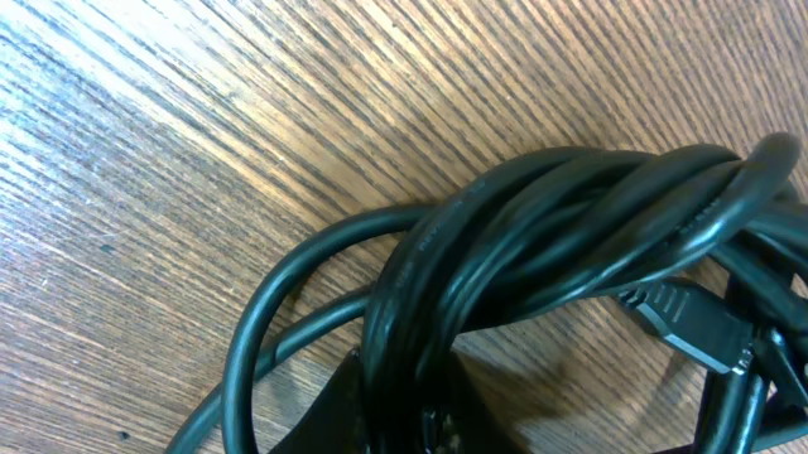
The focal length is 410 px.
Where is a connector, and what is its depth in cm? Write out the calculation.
Pixel: (679, 313)
Edges: (674, 347), (708, 290)
Size in the image = √((708 − 674)² + (347 − 290)²) = 66 px
Physical size ≈ 1.6 cm
Depth = focal length × physical size ÷ size in the image = 410 × 1.6 ÷ 66 = 9.9 cm
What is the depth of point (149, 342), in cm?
8.5
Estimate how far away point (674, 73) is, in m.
0.09
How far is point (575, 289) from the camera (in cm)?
7.1
